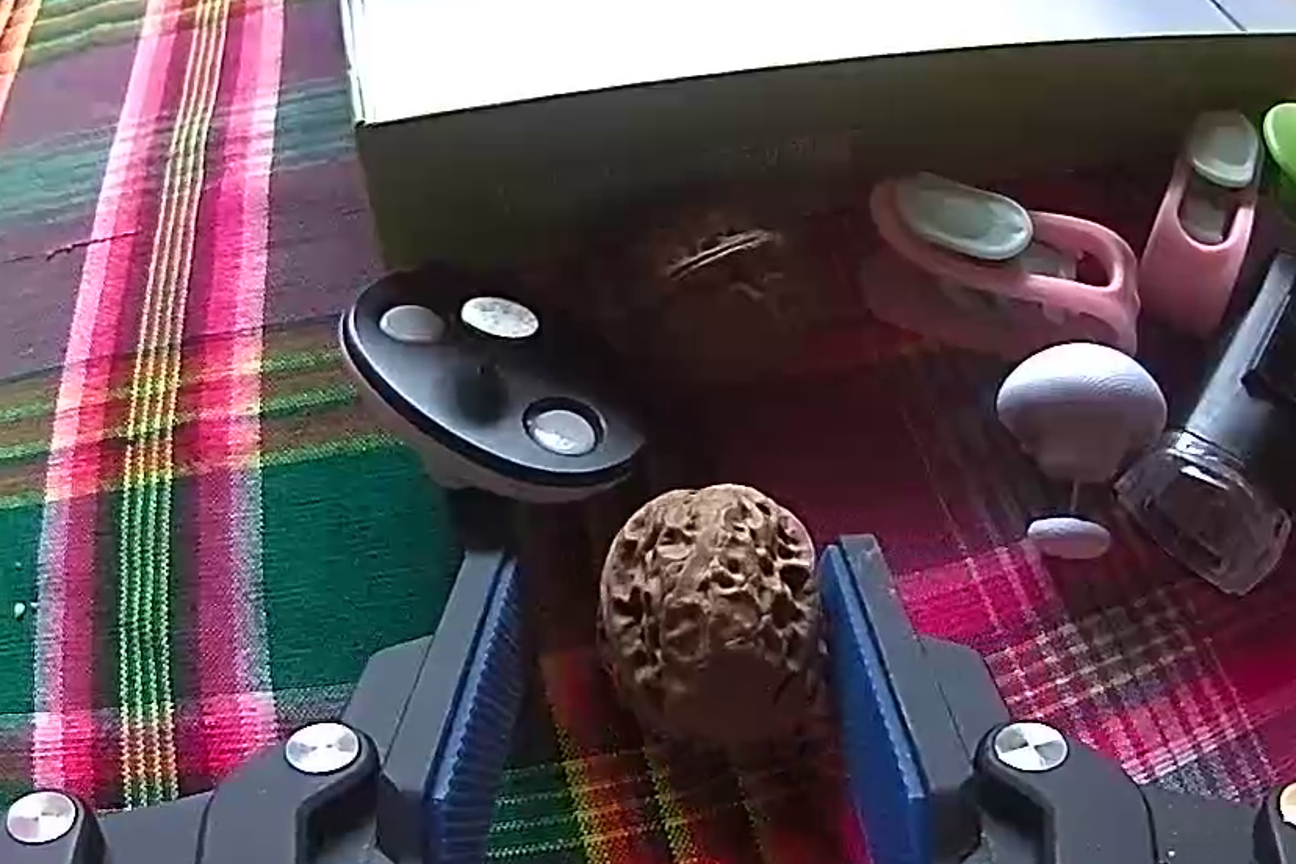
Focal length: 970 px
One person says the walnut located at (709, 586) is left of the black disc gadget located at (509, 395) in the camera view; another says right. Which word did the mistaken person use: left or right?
Left

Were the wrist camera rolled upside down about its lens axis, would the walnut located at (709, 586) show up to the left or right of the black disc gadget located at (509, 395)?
Left

